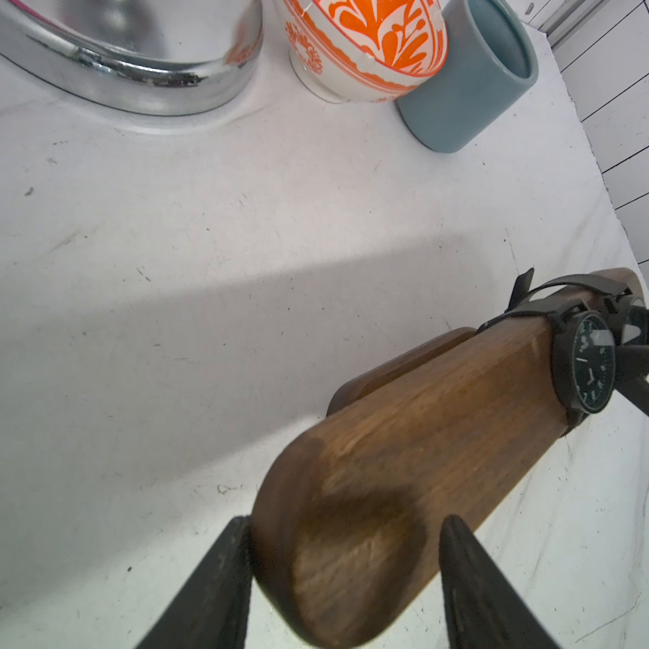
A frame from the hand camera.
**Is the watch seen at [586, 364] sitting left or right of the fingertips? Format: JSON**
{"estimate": "right"}

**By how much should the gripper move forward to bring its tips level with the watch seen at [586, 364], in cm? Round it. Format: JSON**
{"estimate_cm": 6}

